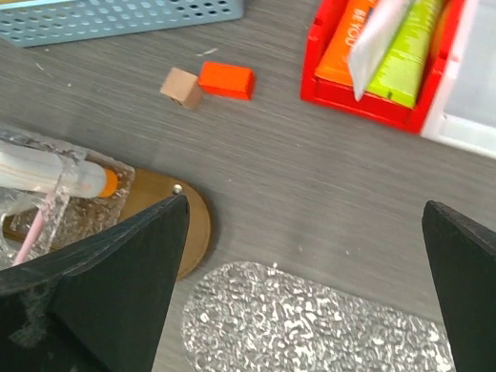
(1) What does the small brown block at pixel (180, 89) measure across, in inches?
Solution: 1.5 inches.
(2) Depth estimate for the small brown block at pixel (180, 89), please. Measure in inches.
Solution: 16.3 inches.
